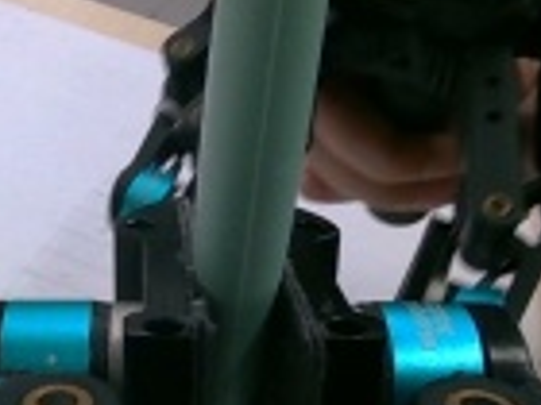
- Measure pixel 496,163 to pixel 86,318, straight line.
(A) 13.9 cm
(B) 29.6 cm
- A
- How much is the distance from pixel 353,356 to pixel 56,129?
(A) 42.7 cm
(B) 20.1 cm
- A
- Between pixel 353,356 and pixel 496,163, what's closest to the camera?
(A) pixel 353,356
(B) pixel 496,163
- A
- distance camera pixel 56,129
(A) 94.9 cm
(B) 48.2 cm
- B
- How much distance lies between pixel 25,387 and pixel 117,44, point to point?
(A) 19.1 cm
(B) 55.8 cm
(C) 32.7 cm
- B
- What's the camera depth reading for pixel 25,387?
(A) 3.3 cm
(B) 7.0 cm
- B
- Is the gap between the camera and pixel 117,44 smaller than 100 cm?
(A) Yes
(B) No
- A
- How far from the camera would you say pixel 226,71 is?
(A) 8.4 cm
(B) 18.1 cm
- A
